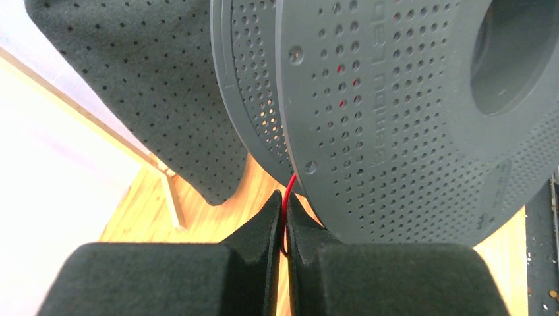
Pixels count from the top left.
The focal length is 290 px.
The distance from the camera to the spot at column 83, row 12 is 25.6cm.
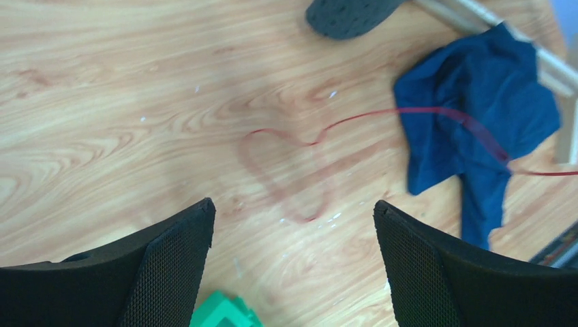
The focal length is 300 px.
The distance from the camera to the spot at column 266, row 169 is 33.9cm.
